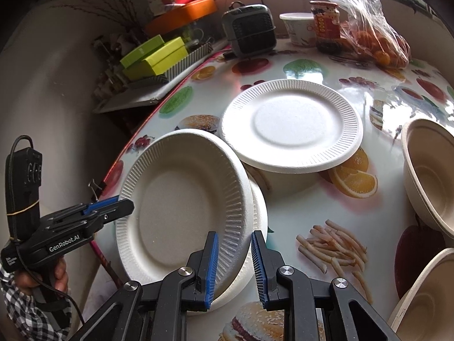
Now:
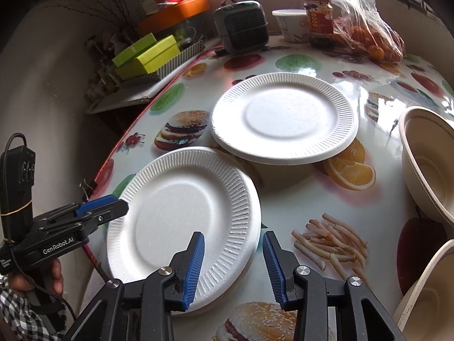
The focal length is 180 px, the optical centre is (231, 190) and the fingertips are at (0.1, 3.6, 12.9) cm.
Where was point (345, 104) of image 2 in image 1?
[351, 112]
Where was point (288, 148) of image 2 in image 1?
[295, 156]
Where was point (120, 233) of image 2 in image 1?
[127, 231]
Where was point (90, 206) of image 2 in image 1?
[97, 205]
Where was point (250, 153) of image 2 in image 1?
[259, 161]
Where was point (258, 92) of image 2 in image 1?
[266, 98]
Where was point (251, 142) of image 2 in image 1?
[259, 149]
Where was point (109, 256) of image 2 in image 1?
[121, 257]
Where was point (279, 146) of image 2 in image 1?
[287, 154]
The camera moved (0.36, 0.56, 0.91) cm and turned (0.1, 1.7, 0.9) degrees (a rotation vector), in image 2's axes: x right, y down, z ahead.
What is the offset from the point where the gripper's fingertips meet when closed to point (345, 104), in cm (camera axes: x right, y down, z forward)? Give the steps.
Same point in image 1: (351, 112)
Lens distortion: too large to triangulate
Depth by eye ~ 16.6 cm
Right of the camera ~ 13.6 cm
Down from the camera ~ -10.2 cm
Offset = (right, down, depth) - fingertips = (13.6, -10.2, 16.6) - (0.1, 3.6, 12.9) = (13.5, -13.8, 3.7) cm
Between the fingers? no
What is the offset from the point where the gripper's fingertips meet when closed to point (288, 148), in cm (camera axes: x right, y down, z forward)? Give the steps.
Same point in image 1: (295, 156)
Lens distortion: small
Without the rotation = (295, 156) rotated by (-0.1, -1.7, -0.9) degrees = (288, 156)
Parallax in y = 156 - 148 = 8 px, too small to triangulate
Depth by eye ~ 16.2 cm
Right of the camera ~ 5.3 cm
Down from the camera ~ -4.0 cm
Offset = (right, down, depth) - fingertips = (5.3, -4.0, 16.2) - (0.1, 3.6, 12.9) = (5.2, -7.6, 3.3) cm
Between the fingers? no
